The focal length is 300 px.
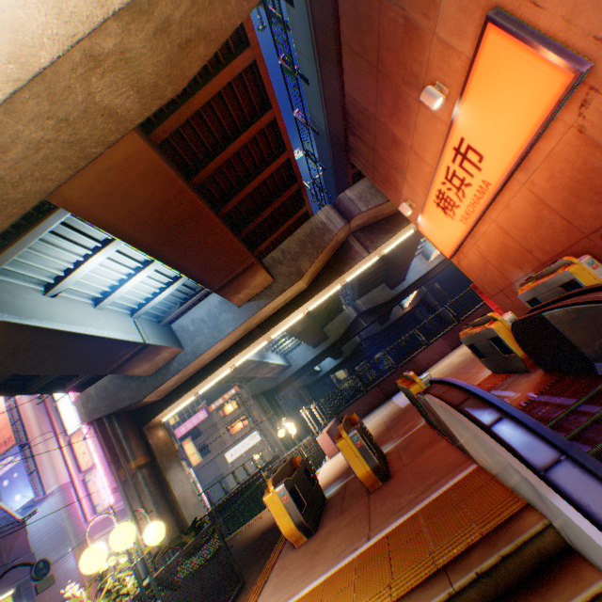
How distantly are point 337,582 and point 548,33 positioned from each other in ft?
25.1

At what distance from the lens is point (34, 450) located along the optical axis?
80.5ft

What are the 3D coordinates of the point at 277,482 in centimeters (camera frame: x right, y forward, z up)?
(-48, 604, -363)

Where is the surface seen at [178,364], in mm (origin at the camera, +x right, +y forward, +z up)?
(-5789, 14195, -2994)

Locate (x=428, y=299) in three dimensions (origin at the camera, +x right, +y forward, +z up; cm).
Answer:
(2523, 5959, 28)

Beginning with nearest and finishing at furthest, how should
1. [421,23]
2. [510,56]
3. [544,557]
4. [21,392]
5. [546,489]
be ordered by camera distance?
[546,489] → [544,557] → [510,56] → [421,23] → [21,392]

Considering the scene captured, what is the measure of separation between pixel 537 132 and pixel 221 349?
13.8m

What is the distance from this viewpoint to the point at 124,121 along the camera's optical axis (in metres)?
4.68

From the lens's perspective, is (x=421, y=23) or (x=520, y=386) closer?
(x=520, y=386)

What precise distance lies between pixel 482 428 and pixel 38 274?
11.0 meters

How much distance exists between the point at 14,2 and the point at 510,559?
21.4ft

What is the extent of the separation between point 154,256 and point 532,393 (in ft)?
29.6

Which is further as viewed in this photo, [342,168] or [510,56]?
[342,168]

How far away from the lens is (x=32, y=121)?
404 centimetres

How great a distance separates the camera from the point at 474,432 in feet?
8.82

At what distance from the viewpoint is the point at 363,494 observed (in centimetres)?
571

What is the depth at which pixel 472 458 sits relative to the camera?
3.98m

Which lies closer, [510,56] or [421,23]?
[510,56]

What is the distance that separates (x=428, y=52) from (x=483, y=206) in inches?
136

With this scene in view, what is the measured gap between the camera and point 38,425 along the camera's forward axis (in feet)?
82.6

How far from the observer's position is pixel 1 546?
18.6 meters

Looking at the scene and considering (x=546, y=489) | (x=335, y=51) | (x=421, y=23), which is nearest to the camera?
(x=546, y=489)

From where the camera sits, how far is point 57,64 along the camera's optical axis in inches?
148
